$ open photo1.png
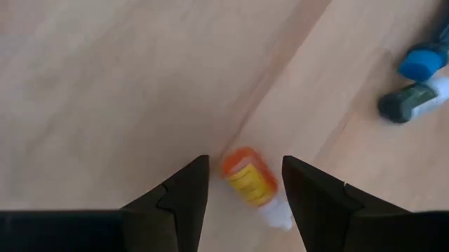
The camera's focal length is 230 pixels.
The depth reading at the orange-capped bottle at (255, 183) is 4 inches.
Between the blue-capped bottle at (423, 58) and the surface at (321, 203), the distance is 4 inches.
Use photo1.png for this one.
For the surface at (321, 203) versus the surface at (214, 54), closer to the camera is the surface at (321, 203).
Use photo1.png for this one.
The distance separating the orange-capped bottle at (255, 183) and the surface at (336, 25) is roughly 4 inches.
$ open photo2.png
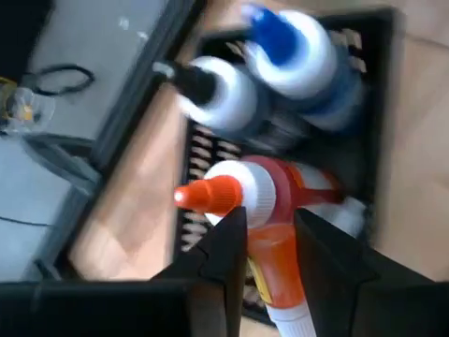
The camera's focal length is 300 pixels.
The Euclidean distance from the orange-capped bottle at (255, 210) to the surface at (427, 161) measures 5 inches.
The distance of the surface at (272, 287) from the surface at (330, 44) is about 4 inches.
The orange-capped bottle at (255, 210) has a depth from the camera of 4 inches.
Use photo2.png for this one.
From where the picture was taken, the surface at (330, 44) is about 4 inches away.
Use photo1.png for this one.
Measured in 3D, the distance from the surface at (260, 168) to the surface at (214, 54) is 2 inches.
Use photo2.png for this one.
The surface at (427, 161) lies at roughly 6 inches from the camera.
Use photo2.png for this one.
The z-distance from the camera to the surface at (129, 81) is 10 inches.
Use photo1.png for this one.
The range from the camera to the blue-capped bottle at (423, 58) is 5 inches.
